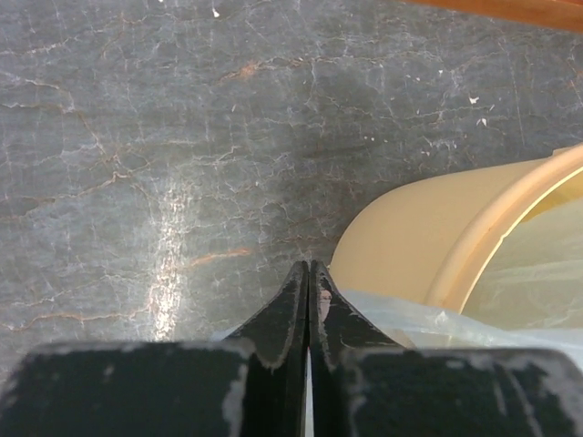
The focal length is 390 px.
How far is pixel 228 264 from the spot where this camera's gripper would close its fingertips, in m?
0.234

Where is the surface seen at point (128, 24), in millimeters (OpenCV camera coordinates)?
(-141, -169, 349)

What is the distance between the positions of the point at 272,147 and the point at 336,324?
11.89 inches

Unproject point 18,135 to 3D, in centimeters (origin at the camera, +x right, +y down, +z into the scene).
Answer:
(-23.0, -7.0, 34.3)

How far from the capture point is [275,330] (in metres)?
0.082

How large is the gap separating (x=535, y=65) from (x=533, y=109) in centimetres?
4.7

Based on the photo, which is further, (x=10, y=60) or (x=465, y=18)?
(x=465, y=18)

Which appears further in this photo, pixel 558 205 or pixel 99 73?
pixel 99 73

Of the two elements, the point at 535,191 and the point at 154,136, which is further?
the point at 154,136

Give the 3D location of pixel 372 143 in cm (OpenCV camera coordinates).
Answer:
(8.0, -7.4, 38.4)

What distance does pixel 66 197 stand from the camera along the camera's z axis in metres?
0.351

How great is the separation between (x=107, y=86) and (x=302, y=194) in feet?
0.644

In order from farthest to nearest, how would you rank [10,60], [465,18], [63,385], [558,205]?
[465,18] > [10,60] > [558,205] > [63,385]

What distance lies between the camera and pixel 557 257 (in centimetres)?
19.8

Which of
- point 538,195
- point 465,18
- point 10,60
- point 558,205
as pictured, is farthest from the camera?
point 465,18

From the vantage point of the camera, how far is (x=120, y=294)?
0.362m

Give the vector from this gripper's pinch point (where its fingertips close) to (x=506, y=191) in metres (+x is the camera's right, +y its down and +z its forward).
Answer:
(0.082, -0.030, 0.008)

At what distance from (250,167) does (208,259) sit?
0.094m

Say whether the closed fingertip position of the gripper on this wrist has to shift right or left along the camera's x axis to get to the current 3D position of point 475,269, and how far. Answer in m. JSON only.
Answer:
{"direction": "right", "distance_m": 0.063}

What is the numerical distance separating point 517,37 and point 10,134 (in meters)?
0.492

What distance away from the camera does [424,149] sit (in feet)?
1.285

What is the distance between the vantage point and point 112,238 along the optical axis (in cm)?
35.8

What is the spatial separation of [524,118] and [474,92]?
65 millimetres

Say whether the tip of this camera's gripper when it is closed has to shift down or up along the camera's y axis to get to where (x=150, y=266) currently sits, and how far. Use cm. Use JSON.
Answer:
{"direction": "down", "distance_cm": 2.4}

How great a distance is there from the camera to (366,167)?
15.16 inches

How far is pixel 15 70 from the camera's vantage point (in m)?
0.340

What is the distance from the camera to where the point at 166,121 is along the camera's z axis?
0.358m
